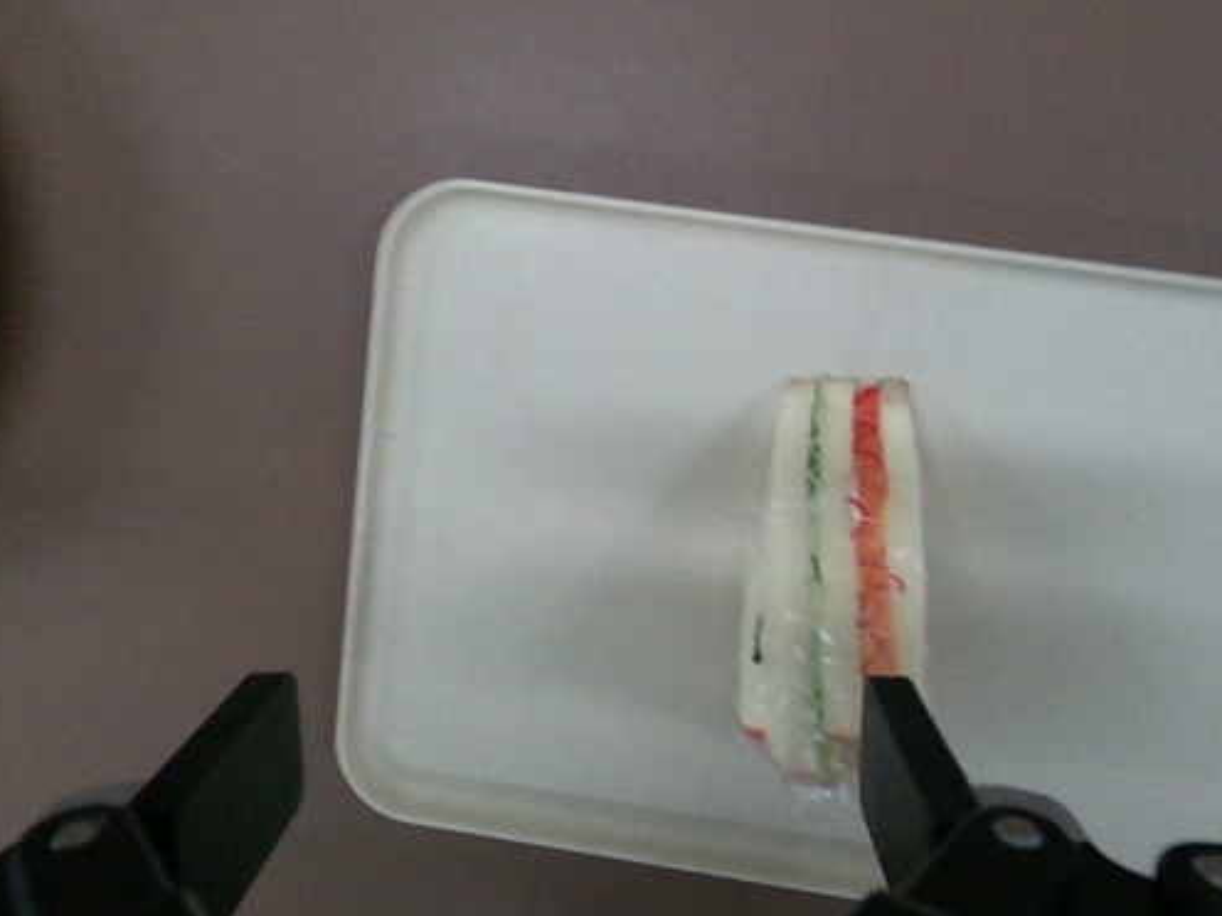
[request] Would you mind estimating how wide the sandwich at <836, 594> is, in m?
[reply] I'd say 0.059m.
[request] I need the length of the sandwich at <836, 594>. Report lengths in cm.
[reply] Roughly 14.3cm.
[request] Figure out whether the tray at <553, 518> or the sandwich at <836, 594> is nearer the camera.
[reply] The sandwich is nearer the lens.
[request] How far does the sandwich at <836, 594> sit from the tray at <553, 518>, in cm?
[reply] My estimate is 12.6cm.
